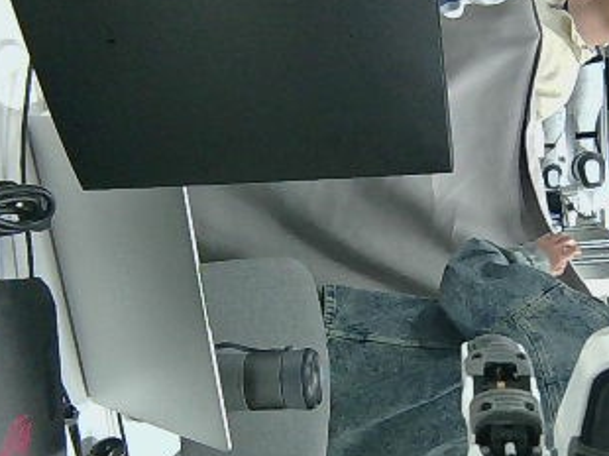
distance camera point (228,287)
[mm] 1353mm
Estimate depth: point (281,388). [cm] 100.6cm
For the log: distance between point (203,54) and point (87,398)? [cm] 40.6cm
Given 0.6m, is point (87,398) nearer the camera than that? no
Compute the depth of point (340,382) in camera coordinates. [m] 1.511m
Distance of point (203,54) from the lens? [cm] 70.8cm
